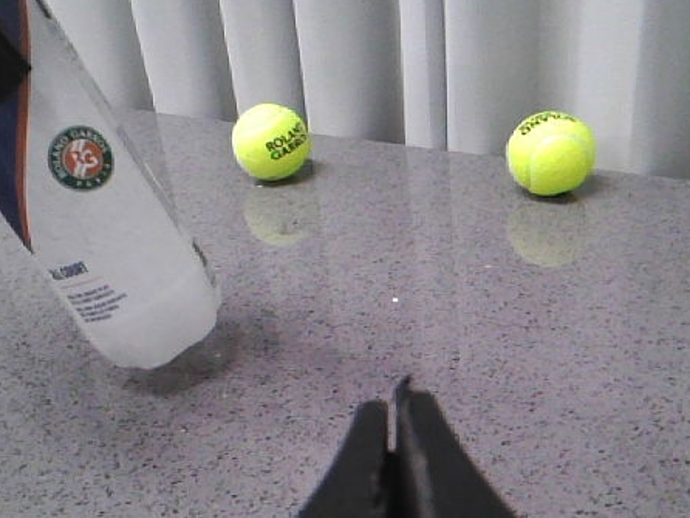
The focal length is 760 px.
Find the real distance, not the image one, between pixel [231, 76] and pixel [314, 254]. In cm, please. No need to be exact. 38 cm
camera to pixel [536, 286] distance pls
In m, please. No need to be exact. 0.49 m
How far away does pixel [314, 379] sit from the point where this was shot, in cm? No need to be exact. 42 cm
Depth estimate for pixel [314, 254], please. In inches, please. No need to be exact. 22 in
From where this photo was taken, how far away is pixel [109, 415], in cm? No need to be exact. 42 cm
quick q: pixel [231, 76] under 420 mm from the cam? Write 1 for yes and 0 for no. 0
